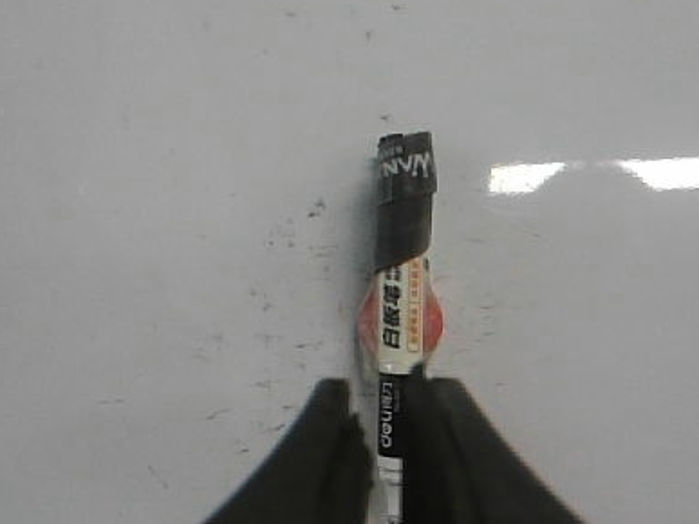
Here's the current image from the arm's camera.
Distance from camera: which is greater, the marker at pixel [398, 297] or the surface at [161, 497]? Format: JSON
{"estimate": "surface at [161, 497]"}
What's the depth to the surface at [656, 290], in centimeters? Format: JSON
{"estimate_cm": 31.5}
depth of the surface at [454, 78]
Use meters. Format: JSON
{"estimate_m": 0.318}
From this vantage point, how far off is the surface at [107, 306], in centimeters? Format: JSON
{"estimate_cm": 33.5}
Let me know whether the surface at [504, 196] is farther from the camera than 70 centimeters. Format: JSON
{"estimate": false}
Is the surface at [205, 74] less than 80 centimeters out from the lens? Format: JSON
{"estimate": true}
